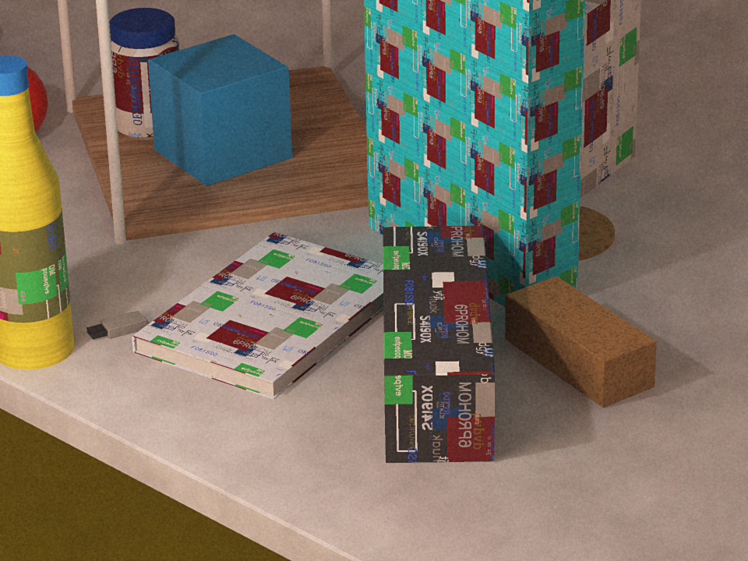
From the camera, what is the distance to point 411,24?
1.858 meters

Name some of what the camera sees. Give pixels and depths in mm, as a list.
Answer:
- box (220, 109): 2013 mm

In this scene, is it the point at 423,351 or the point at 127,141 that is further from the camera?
the point at 127,141

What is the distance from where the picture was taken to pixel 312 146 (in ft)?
6.883

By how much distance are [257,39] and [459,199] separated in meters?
0.495

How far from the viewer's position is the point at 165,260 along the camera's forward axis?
195.6 cm

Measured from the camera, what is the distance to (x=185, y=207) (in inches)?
79.00

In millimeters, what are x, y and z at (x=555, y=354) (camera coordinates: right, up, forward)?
(131, -54, 1790)

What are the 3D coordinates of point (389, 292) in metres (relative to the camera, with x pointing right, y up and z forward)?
(0.011, -0.009, 1.764)

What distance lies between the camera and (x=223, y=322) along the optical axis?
6.047ft

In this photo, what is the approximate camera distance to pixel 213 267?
6.381 feet

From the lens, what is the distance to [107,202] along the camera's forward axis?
203.0 centimetres

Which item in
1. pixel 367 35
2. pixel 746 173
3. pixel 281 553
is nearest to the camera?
pixel 281 553

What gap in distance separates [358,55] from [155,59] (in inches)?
11.20

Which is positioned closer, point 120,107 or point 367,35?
point 367,35

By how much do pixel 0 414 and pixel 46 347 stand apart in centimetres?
120.3

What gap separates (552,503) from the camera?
165.9 cm

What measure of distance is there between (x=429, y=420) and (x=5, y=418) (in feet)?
4.547
